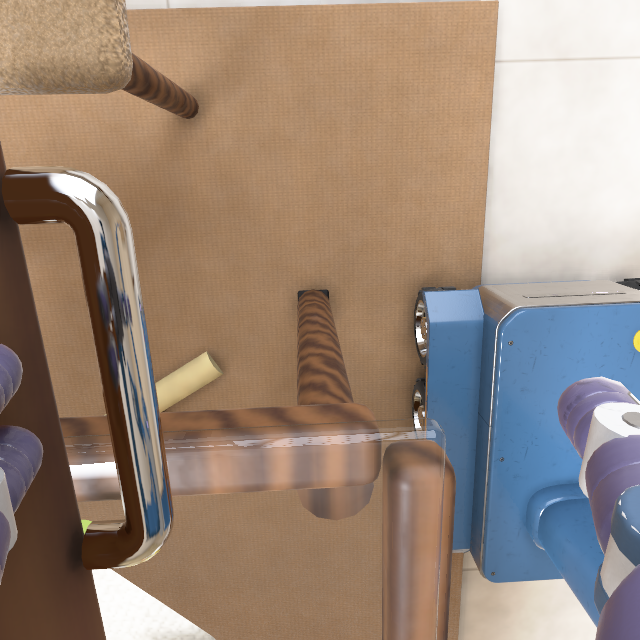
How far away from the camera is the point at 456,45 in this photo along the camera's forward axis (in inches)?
35.69

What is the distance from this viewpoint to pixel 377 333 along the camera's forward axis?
3.495 ft

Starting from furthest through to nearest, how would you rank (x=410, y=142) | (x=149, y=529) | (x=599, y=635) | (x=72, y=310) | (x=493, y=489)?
(x=72, y=310)
(x=410, y=142)
(x=493, y=489)
(x=149, y=529)
(x=599, y=635)

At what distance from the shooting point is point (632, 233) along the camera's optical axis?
1.04m

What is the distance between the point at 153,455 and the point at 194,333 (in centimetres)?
91.5

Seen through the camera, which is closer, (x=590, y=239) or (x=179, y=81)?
(x=179, y=81)

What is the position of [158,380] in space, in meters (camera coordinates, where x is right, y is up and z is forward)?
(-0.356, -0.133, 1.075)

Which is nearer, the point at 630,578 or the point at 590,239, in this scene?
the point at 630,578

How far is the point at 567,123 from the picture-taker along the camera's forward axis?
38.06 inches

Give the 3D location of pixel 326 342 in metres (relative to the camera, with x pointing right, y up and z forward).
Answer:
(0.010, -0.033, 0.716)

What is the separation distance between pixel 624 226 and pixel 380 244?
20.51 inches

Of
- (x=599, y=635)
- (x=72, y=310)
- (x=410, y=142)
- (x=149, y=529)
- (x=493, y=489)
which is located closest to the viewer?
(x=599, y=635)

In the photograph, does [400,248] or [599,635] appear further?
[400,248]

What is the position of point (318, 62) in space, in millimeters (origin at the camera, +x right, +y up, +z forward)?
(-3, 477, 905)

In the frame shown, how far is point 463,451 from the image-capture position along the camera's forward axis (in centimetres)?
94.2

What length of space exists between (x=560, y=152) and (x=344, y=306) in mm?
534

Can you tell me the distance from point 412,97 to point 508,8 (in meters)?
0.23

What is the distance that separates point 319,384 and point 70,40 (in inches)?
16.85

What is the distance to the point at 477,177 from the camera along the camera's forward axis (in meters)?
0.98

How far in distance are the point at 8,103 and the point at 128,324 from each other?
3.290 feet

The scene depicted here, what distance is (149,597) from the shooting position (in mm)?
339

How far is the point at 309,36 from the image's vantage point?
892 mm

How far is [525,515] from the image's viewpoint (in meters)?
0.91
